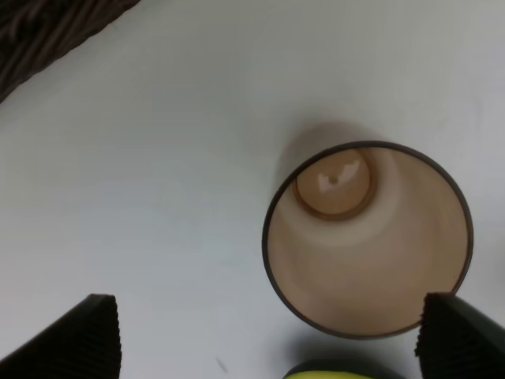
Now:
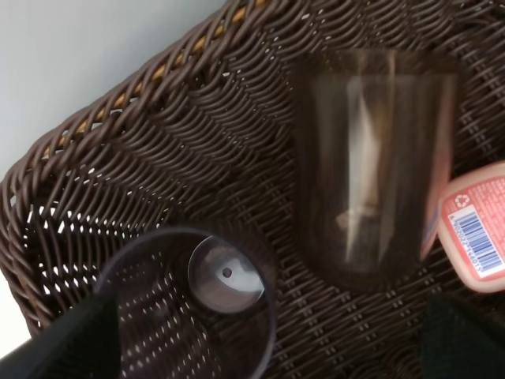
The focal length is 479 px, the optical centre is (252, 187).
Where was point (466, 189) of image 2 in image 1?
out of view
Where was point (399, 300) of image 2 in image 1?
out of view
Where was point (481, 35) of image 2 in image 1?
out of view
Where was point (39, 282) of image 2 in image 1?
out of view
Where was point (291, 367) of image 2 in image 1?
out of view
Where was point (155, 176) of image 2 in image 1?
out of view
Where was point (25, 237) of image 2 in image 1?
out of view
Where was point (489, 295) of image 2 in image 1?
out of view
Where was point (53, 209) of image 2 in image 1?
out of view
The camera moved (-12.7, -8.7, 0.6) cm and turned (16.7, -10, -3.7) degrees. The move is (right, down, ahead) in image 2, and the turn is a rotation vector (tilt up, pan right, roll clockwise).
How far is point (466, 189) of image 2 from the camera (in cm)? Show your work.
Same point in image 1: out of view, so can't triangulate
Depth ≈ 21.8 cm
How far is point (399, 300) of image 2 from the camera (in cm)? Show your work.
Same point in image 1: out of view, so can't triangulate
Depth ≈ 25.2 cm
